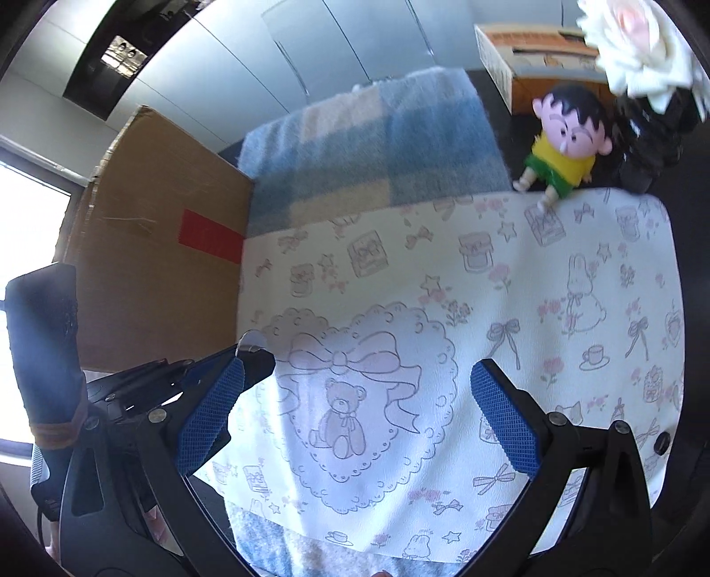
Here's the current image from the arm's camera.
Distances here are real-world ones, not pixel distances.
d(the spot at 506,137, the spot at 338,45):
0.961 m
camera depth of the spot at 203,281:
0.285 m
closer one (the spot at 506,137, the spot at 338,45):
The spot at 506,137
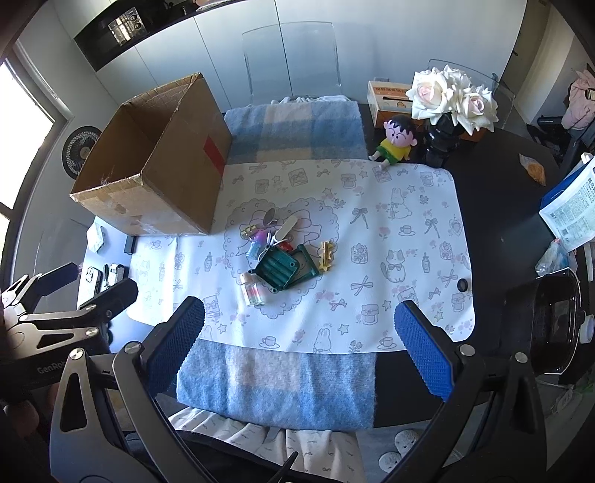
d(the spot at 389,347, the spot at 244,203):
0.406 m
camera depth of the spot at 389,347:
0.347 m
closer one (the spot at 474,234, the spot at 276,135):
The spot at 474,234
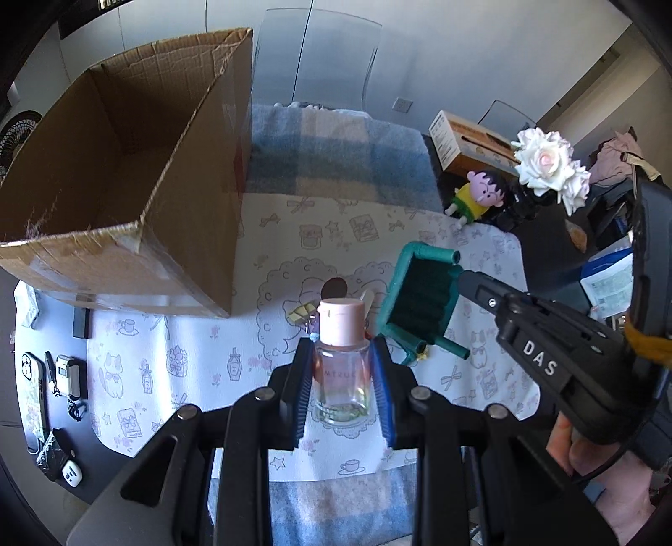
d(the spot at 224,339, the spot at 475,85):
1.515 m
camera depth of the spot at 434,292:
0.177 m
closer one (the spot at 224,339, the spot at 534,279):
The spot at 224,339
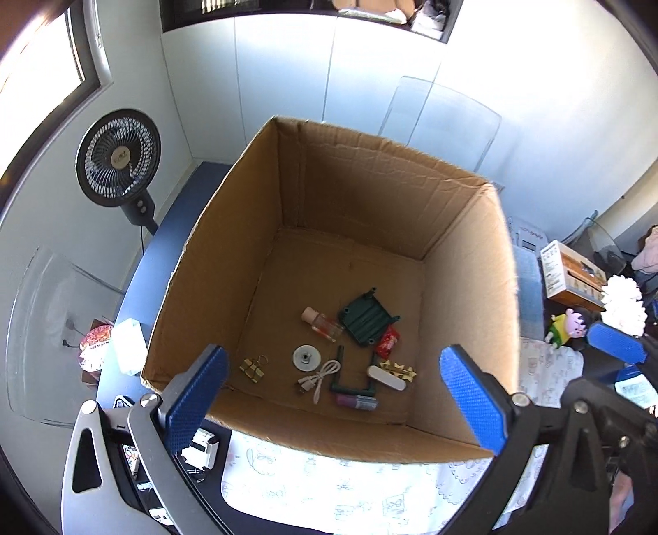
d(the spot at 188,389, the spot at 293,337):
0.279 m
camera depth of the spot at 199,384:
0.081 m
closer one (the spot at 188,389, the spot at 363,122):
The spot at 188,389
